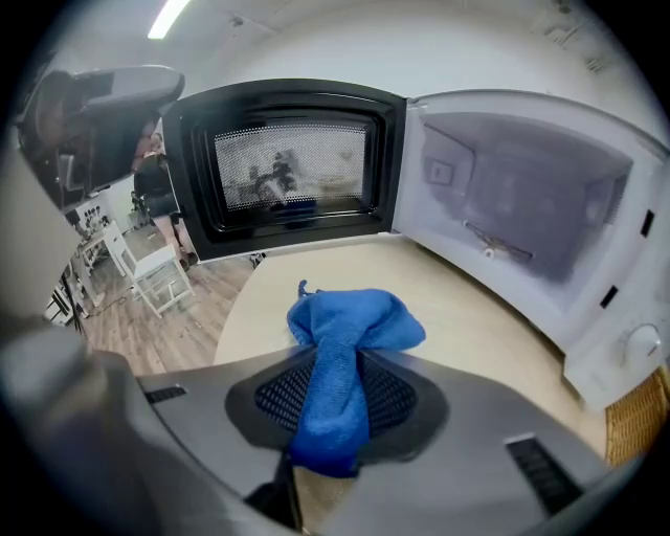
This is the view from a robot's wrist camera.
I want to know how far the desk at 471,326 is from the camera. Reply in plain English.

It's about 0.136 m away.

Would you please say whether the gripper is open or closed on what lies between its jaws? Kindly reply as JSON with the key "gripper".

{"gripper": "closed"}

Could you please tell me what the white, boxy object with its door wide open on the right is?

It is a microwave oven.

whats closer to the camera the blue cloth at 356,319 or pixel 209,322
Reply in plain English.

The blue cloth at 356,319, I think.

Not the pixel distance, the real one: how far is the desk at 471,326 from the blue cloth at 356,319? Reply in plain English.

About 0.141 m.

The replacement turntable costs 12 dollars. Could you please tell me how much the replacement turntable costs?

12 dollars

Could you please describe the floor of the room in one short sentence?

The floor has a light, wood-look plank finish.

